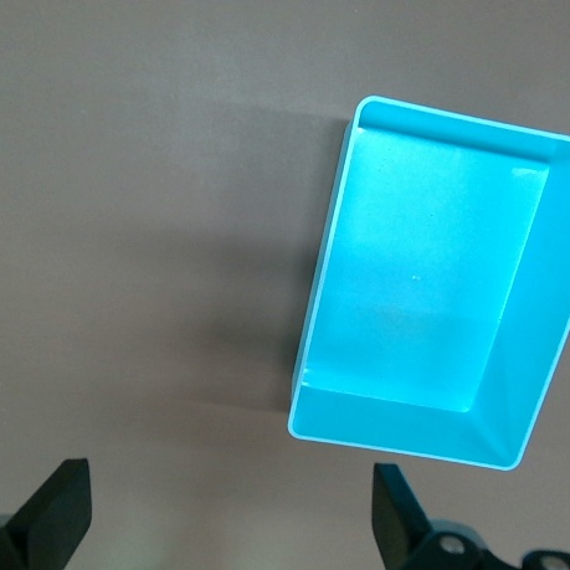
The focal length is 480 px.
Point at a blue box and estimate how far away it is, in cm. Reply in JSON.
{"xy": [467, 224], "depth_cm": 51.2}
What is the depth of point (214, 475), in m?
0.59
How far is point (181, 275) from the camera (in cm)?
52.4
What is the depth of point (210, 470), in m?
0.59
